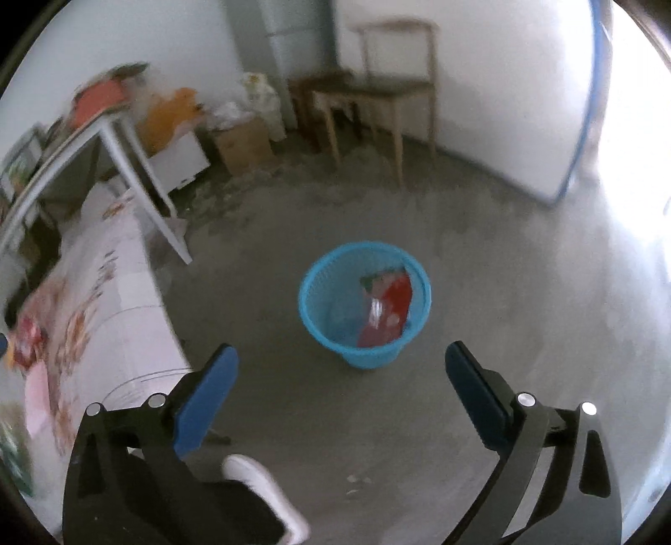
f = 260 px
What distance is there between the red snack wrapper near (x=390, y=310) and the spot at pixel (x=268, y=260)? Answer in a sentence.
From the red snack wrapper near (x=390, y=310) to the spot at pixel (x=268, y=260) it is 0.508 m.
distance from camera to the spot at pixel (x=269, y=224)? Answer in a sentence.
The camera sees the spot at pixel (x=269, y=224) at a depth of 0.984 m.
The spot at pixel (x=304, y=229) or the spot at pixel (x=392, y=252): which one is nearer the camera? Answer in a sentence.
In the comparison between the spot at pixel (x=304, y=229) and the spot at pixel (x=392, y=252), the closer to the camera is the spot at pixel (x=392, y=252).
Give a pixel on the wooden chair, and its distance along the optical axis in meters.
(x=378, y=97), 0.738 m
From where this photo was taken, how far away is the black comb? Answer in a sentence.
I can't see the black comb here.
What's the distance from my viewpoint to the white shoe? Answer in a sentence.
From the viewpoint of this photo, the white shoe is 0.366 m away.
